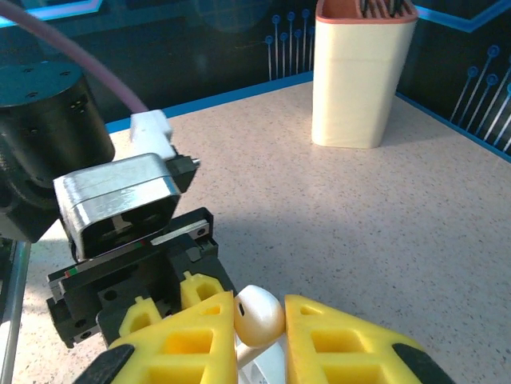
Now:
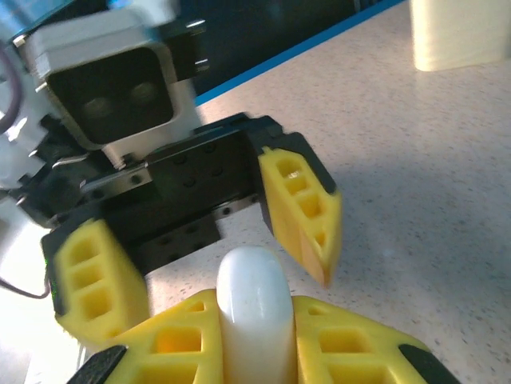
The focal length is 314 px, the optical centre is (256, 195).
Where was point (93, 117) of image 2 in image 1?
moved
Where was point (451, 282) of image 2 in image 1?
hidden
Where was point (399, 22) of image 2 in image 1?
[302, 98]
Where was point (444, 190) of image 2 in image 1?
[327, 243]
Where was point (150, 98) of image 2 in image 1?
moved
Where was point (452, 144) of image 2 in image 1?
[334, 207]
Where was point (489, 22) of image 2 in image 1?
[362, 121]
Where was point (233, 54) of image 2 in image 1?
[155, 90]
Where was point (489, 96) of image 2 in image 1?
[360, 174]
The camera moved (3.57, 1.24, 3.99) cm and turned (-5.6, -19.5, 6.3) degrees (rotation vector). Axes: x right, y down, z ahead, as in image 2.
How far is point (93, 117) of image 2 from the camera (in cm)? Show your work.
In image 1: it moved, so can't triangulate
Estimated depth ≈ 11.9 cm
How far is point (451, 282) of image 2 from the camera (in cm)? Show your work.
In image 1: hidden, so can't triangulate
Estimated depth ≈ 25.2 cm
